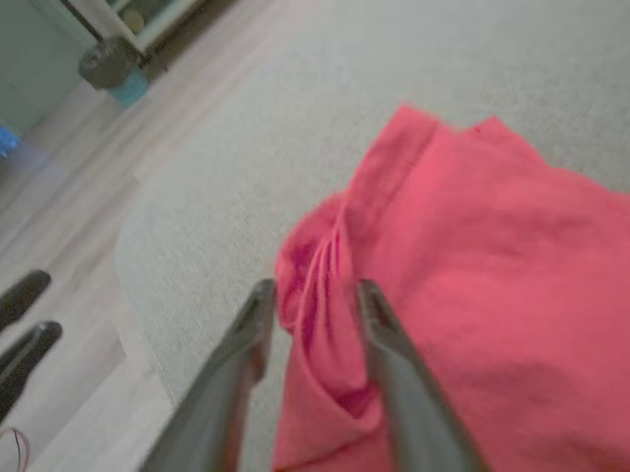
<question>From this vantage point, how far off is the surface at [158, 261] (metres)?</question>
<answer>0.276</answer>
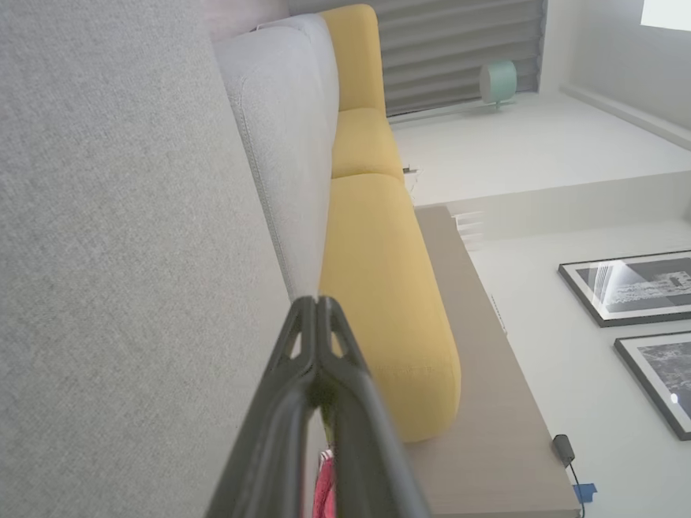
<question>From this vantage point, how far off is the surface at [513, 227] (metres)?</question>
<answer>2.172</answer>
